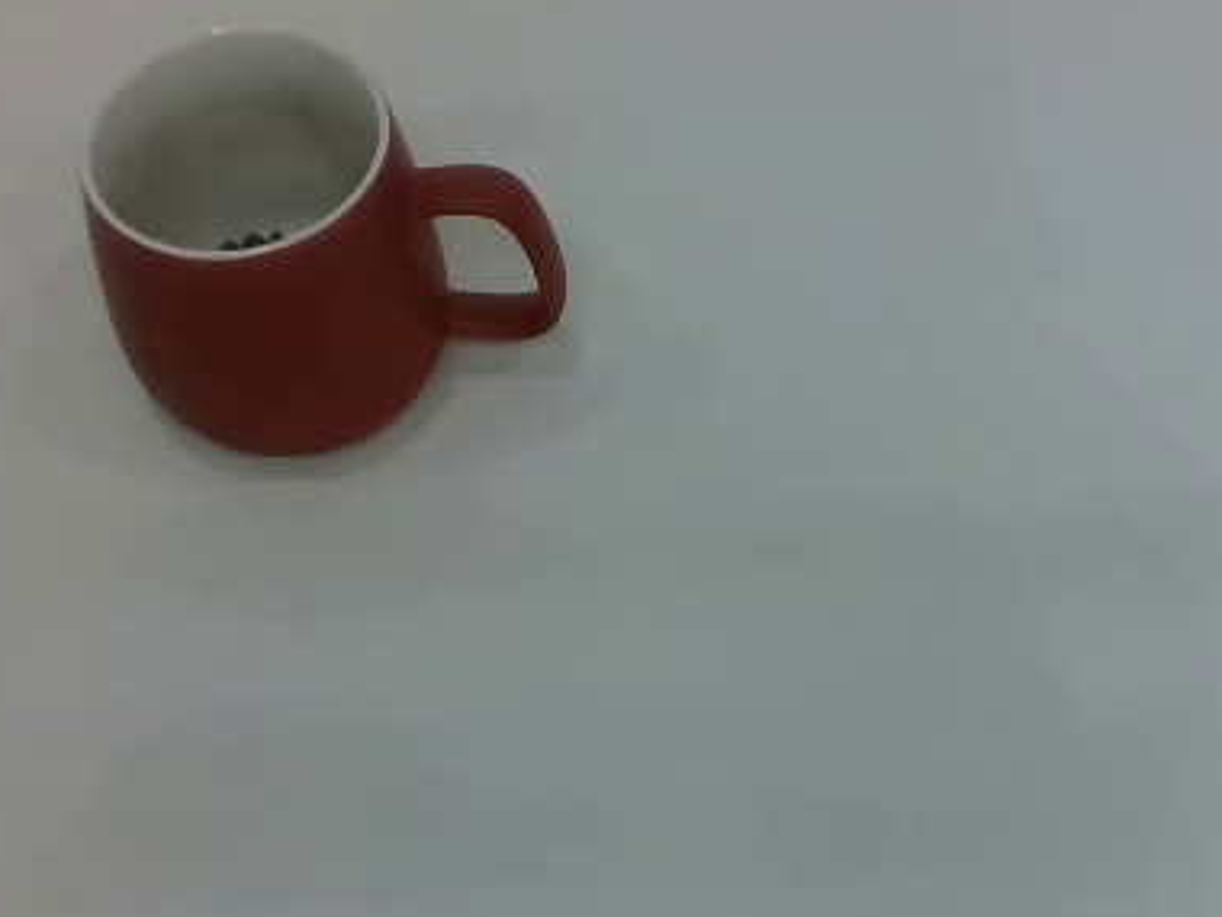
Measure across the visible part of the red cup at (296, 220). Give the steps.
Real size: about 11.7 cm
Endpoints: (192, 44), (407, 407)
Apparent size = sqrt((407 - 192)^2 + (407 - 44)^2) = 422 px
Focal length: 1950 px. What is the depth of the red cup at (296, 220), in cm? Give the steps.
Distance = focal length * real size / apparent size = 1950 * 11.7 / 422 = 54.1 cm
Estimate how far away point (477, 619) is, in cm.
53.9
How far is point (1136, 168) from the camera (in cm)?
61.0
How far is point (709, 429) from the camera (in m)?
0.568
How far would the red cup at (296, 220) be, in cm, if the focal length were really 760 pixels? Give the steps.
Distance = focal length * real size / apparent size = 760 * 11.7 / 422 = 21.1 cm
